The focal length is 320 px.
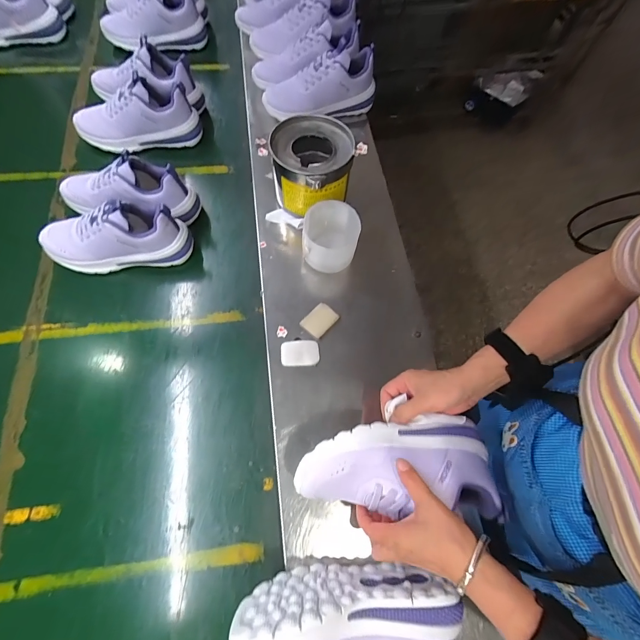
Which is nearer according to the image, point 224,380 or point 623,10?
point 224,380

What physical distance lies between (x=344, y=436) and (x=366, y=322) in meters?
0.221

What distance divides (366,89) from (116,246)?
58.0 cm

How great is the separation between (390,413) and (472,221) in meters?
1.478

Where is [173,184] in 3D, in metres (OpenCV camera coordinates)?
(-0.249, -0.230, 0.545)

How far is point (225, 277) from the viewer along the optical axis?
58.4 centimetres

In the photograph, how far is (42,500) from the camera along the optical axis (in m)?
0.444

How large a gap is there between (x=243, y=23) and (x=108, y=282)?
0.692 metres

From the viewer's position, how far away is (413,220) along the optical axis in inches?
60.17

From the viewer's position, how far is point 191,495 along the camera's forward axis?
450 millimetres

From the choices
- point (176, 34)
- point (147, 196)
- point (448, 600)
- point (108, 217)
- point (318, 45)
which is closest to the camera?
point (448, 600)

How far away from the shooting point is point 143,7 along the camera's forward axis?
29.01 inches

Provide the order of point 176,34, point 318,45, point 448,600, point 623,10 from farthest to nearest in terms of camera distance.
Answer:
point 623,10 > point 176,34 > point 318,45 > point 448,600

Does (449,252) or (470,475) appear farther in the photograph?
(449,252)

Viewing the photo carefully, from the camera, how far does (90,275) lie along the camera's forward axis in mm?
566

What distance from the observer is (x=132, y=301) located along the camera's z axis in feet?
1.892

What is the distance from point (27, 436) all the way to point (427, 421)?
570 mm

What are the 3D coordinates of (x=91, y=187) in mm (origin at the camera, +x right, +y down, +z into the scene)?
(-398, -230, 559)

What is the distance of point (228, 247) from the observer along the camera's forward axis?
614mm

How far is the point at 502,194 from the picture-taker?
63.82 inches

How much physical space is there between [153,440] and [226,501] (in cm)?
14.4

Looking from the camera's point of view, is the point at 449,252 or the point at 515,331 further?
the point at 449,252

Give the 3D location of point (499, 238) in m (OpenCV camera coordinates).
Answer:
(0.862, -0.392, 1.544)
